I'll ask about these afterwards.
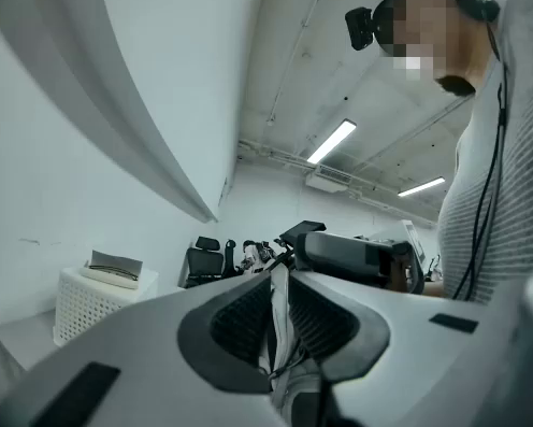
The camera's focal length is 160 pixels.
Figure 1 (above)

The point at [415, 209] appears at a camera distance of 13.3 ft.
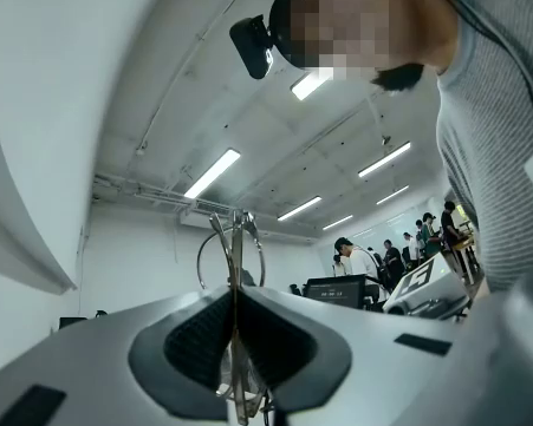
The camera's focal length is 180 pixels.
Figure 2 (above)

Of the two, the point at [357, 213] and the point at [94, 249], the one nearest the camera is the point at [94, 249].
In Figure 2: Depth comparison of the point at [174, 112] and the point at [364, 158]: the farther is the point at [364, 158].
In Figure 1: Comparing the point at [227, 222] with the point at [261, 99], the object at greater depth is the point at [227, 222].
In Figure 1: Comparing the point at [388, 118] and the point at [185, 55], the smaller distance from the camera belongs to the point at [185, 55].
